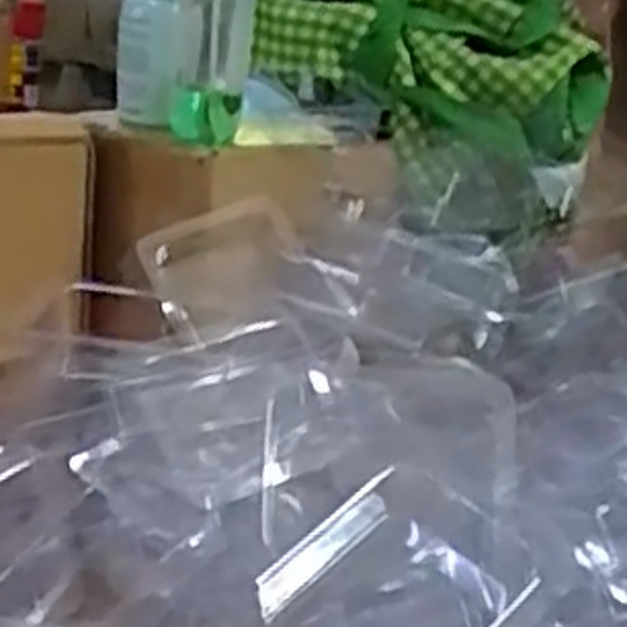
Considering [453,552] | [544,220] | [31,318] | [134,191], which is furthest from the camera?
[544,220]

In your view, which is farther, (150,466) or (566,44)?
(566,44)

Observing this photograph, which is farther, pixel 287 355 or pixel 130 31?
pixel 130 31

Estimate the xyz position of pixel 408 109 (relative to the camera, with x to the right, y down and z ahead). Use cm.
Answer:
(5.1, -10.8, 67.0)

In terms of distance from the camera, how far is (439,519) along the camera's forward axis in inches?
17.92

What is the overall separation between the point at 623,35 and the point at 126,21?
1.089ft

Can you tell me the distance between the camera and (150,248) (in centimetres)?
55.2

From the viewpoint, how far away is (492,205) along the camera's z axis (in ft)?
2.050

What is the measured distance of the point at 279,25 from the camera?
0.693m

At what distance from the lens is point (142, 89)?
635 millimetres

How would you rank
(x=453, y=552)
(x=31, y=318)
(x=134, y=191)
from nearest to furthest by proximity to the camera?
1. (x=453, y=552)
2. (x=31, y=318)
3. (x=134, y=191)

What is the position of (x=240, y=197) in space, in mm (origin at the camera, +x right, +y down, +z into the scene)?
(-35, -55, 599)

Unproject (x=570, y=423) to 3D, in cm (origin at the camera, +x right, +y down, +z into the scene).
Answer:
(11.2, 4.8, 54.5)

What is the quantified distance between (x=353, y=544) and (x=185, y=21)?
284mm

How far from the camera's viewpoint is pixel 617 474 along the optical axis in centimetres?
53.9

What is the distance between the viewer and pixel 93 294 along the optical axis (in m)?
0.519

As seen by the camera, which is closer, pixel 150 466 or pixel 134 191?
pixel 150 466

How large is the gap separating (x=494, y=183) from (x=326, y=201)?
8.6 cm

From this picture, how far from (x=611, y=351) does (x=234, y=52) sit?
24.0cm

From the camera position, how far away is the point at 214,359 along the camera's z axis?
53.4 cm

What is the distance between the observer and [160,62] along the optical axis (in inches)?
24.73

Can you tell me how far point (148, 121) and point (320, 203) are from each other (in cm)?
10.3

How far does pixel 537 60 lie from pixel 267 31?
0.150 meters
